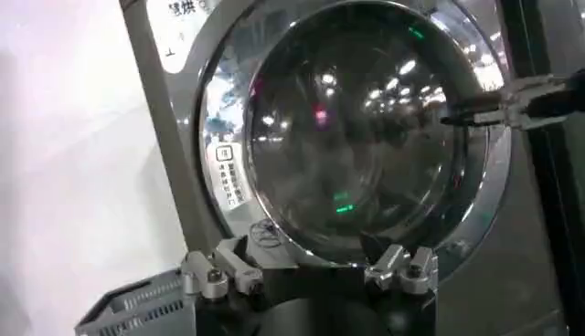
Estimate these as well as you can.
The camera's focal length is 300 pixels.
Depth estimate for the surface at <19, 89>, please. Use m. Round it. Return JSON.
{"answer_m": 1.22}
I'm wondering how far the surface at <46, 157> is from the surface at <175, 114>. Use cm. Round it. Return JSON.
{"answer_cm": 112}
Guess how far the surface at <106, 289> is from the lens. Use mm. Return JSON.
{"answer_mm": 1265}
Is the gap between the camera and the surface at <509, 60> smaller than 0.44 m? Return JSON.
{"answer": false}
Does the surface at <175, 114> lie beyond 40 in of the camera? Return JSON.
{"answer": false}
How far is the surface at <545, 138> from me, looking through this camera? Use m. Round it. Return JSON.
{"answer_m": 0.58}
